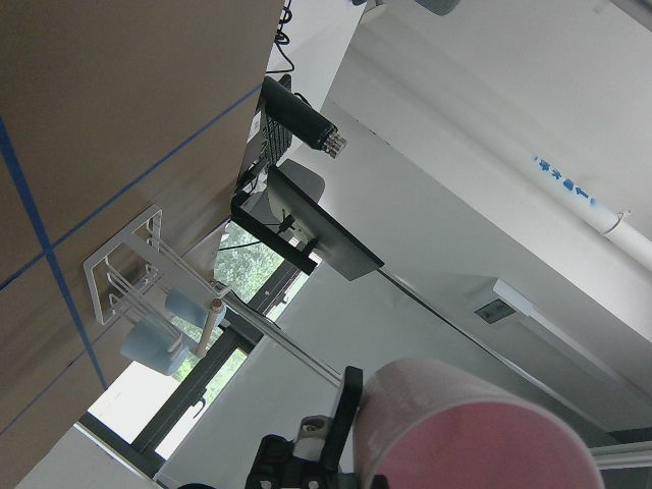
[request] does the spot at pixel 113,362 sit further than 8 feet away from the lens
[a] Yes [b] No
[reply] [b] No
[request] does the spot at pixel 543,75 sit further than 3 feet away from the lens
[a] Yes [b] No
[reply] [a] Yes
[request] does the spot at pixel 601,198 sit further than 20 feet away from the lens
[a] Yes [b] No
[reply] [b] No
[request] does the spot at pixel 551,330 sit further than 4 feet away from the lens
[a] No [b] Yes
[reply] [b] Yes
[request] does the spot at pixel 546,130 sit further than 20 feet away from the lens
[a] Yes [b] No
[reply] [b] No
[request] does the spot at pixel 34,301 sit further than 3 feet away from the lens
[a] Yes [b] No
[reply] [b] No
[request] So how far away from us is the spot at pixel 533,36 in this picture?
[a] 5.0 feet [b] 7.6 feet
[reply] [b] 7.6 feet
